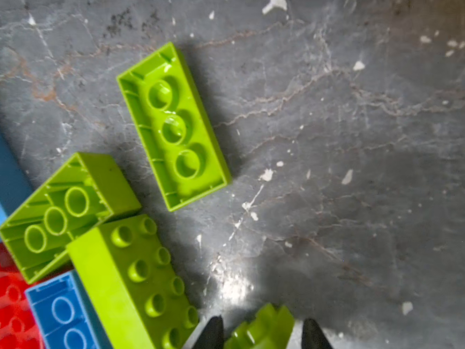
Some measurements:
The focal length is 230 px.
- If the robot shifts sideways to the camera's right, does it go toward or away from the thick green brick at (x=131, y=297)?
= away from
- If the image's left-right axis were reversed, which side of the thick green brick at (x=131, y=297) would the small green brick at (x=257, y=347) be on: right or left?
= left
